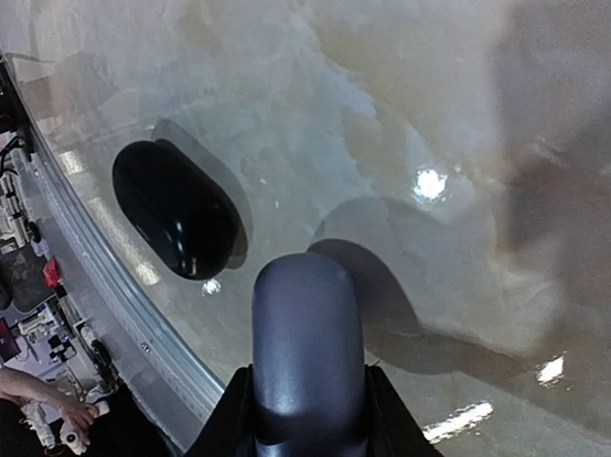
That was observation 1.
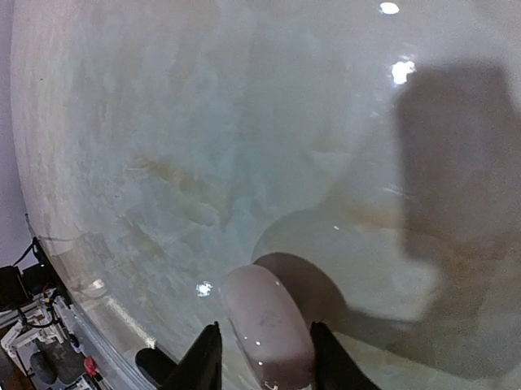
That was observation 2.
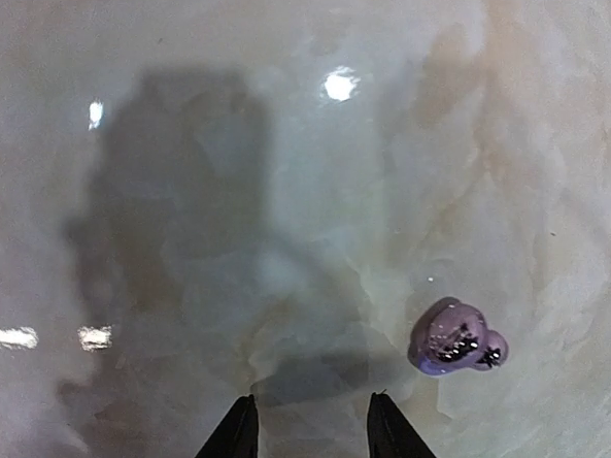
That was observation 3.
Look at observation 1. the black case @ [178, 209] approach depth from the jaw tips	4.5 cm.
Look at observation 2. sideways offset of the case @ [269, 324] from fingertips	Right: 0.1 cm.
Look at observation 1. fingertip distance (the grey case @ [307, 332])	2.7 cm.
